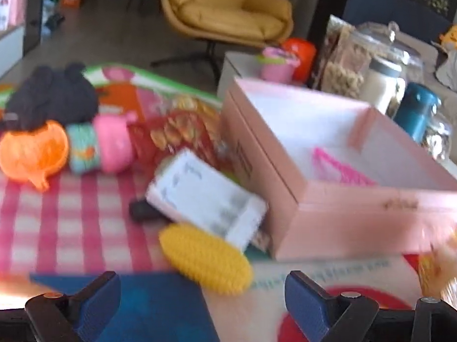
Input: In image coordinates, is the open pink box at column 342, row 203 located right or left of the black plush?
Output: right
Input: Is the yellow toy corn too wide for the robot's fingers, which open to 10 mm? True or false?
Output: true
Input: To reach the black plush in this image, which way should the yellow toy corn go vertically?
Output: up
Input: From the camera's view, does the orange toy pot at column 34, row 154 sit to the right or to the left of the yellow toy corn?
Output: left
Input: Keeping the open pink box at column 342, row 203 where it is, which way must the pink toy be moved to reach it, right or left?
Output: right
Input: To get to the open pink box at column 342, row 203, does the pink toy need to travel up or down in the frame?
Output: down
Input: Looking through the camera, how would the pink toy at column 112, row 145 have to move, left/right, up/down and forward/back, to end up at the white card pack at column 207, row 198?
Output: 76 mm to the right, 42 mm down, 25 mm back
